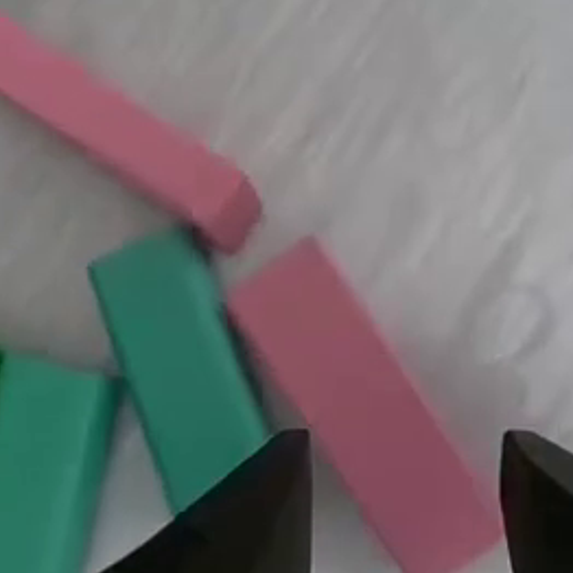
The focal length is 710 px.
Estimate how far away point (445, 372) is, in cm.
16.3
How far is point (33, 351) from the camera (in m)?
0.172
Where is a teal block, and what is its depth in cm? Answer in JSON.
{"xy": [29, 521], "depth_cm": 15.2}
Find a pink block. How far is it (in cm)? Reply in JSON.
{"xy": [160, 160], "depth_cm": 14.6}
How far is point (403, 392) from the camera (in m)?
0.146
